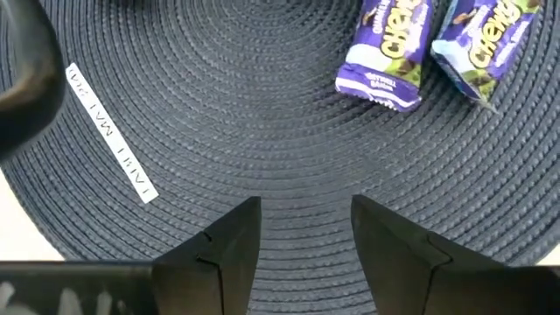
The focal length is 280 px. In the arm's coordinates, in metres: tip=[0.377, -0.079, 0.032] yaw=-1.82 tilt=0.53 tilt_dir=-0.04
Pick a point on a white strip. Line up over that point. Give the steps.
White strip: pixel (112, 144)
Where the gripper would land: (310, 210)
Offset right in the picture: about -0.111 m
Offset up in the picture: about 0.037 m
Picture right, in the arm's axes = (cos(yaw), sin(yaw)) = (cos(-1.82), sin(-1.82)) = (-0.247, -0.969)
Picture up, in the arm's axes = (-sin(yaw), cos(yaw)) = (0.969, -0.247)
Move = offset right * picture right + offset up * picture up = -0.111 * (-0.247, -0.969) + 0.037 * (0.969, -0.247) = (0.063, 0.098) m
New position = tip + move = (0.377, -0.079) + (0.063, 0.098) = (0.440, 0.019) m
Length of the move = sqrt(0.063^2 + 0.098^2) = 0.117 m
Already lined up (within 0.02 m)? 0.117 >= 0.02, so no
